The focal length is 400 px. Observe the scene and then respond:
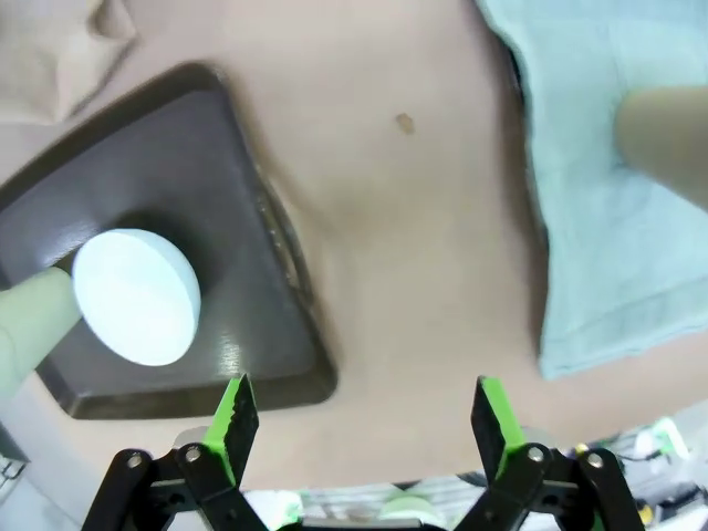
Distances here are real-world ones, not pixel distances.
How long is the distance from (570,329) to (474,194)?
0.138 metres

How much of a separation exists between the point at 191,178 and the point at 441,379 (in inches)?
10.37

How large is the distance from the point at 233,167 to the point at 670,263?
33.6 centimetres

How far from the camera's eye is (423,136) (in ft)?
0.842

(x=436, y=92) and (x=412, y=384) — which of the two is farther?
(x=412, y=384)

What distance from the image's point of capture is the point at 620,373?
298 mm

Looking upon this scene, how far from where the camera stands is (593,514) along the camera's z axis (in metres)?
0.074

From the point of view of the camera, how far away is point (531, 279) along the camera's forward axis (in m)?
0.281

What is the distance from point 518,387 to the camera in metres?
0.324

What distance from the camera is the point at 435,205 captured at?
0.274 m

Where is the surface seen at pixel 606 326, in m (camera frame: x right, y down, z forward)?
(0.213, 0.040, 0.277)

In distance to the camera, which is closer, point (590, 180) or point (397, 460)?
point (590, 180)

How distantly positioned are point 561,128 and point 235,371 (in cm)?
33.8

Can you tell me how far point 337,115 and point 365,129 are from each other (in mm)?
21

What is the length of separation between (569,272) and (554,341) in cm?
6.2

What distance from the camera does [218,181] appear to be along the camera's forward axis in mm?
285

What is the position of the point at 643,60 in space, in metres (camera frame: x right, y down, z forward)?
(0.201, -0.146, 0.186)

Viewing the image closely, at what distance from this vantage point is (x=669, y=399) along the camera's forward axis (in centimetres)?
29.6

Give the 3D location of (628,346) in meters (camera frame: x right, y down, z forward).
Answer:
(0.240, 0.058, 0.277)

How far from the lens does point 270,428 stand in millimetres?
407

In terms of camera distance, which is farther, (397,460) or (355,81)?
(397,460)
